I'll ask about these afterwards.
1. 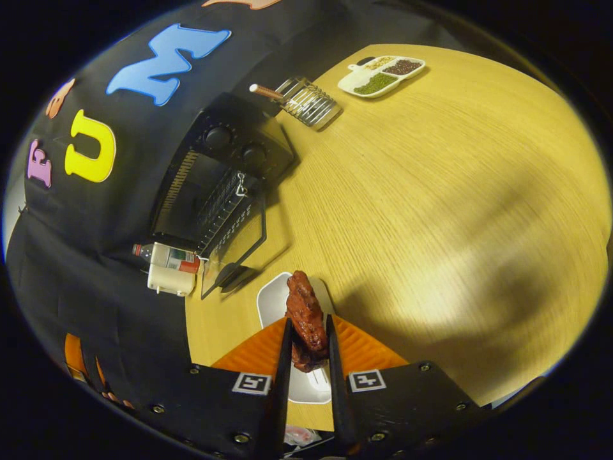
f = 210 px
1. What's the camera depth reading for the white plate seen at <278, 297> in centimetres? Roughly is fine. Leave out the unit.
21
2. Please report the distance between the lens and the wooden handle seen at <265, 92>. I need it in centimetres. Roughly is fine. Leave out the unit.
21
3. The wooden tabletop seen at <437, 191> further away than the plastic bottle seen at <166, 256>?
No
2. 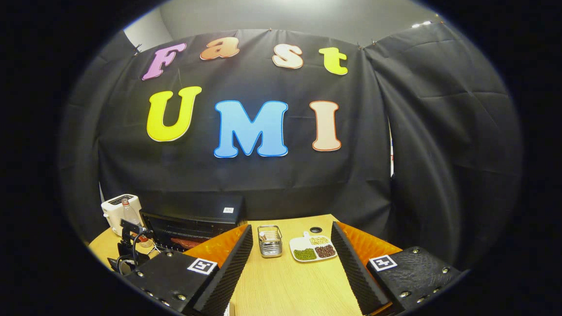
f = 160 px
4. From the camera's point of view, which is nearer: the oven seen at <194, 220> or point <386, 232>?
oven seen at <194, 220>
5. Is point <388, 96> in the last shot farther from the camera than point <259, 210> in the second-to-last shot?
Yes
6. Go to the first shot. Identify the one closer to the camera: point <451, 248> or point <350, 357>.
point <350, 357>
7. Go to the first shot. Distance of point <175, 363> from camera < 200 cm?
Yes
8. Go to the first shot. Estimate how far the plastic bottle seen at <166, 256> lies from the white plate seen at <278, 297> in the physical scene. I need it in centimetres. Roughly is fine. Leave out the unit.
38
